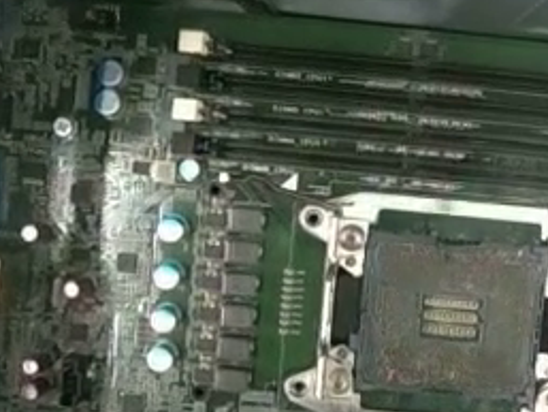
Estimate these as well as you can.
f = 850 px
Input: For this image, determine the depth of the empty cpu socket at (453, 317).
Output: 276 mm
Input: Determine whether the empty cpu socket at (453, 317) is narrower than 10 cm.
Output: yes
